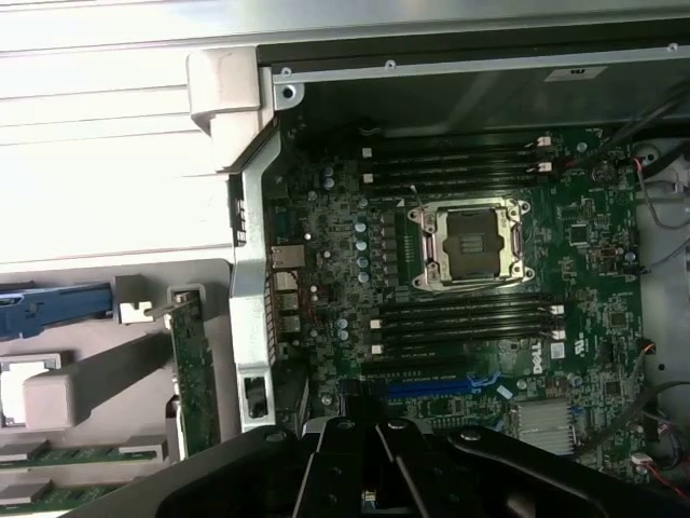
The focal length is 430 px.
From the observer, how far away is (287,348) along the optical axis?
1.100 ft

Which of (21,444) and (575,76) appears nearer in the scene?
(575,76)

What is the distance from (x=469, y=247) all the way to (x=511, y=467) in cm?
27.7

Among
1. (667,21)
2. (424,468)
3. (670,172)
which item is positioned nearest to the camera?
(424,468)

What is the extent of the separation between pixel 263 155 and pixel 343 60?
60 mm

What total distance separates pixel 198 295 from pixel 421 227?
0.610 ft

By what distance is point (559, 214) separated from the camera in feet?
1.17

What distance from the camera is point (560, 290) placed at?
35.7 centimetres

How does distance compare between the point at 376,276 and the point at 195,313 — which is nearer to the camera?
the point at 195,313

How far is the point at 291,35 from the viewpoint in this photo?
1.204 ft

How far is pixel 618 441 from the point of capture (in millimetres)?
362

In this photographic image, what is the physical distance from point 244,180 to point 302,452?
0.15 metres

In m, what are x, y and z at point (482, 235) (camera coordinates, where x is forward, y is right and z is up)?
(0.352, 0.115, 0.024)

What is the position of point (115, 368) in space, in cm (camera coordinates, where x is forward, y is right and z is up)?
(28.6, -15.5, -7.1)

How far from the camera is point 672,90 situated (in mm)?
270

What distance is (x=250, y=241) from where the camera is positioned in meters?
0.22

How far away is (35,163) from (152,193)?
107 mm

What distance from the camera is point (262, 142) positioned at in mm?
216

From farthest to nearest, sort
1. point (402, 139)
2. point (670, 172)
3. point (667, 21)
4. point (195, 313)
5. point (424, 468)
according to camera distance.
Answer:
1. point (670, 172)
2. point (402, 139)
3. point (195, 313)
4. point (667, 21)
5. point (424, 468)

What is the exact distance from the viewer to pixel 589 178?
0.35 meters

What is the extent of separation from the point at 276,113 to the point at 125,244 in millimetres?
233

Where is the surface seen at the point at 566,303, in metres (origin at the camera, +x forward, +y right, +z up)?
(0.357, 0.189, -0.033)
